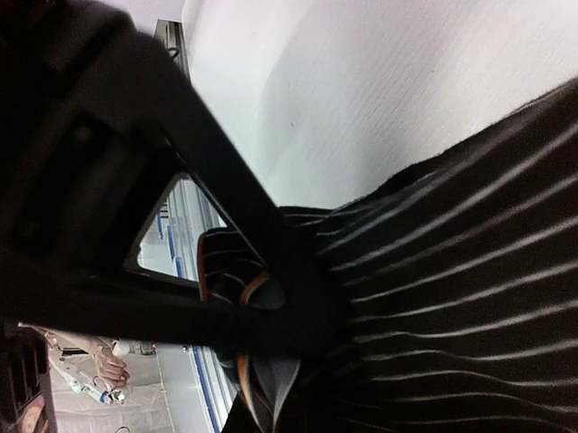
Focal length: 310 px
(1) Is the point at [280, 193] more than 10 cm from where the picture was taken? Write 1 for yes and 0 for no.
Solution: 1
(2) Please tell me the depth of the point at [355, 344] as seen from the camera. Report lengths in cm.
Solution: 7.7 cm
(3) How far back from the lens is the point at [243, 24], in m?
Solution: 0.175 m
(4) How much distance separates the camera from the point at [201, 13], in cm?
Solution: 28.2 cm
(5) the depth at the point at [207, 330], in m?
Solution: 0.061 m
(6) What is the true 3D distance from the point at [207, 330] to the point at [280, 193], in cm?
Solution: 8.3 cm
